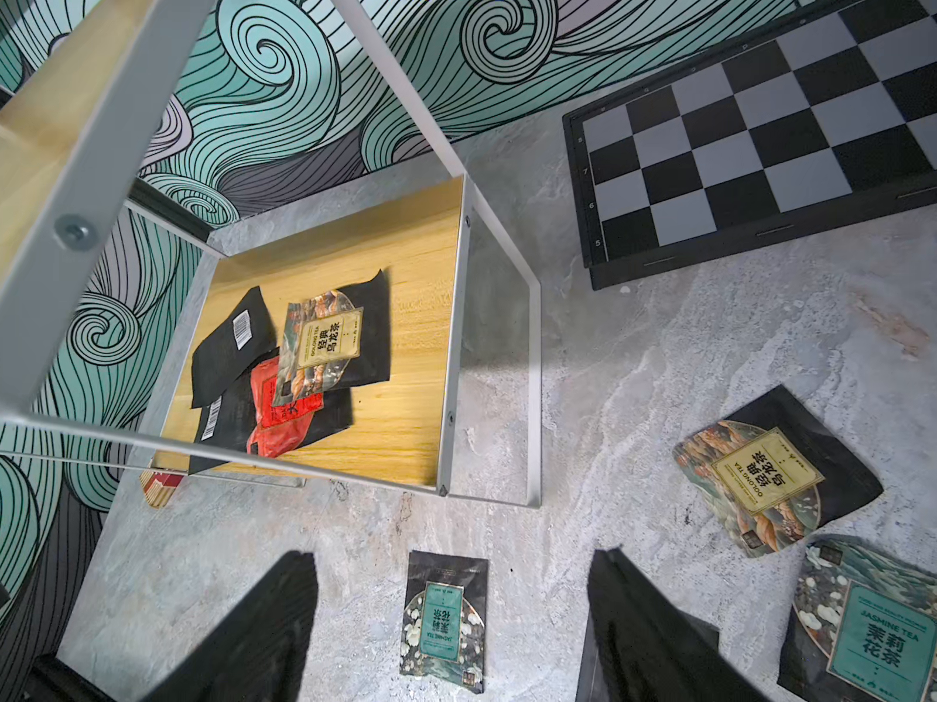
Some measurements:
how far up or down should you move the gripper, in its own frame, to line up on the chessboard at (826, 123)?
a) 9.6 cm down b) 9.6 cm up
b
How far should I advance the hand so its fingertips are level with the chessboard at (826, 123)?
a) 12.4 cm b) 5.7 cm c) 26.7 cm
c
Sideways distance, fingertips to the chessboard at (826, 123)?
a) 27.8 cm left b) 27.8 cm right
b
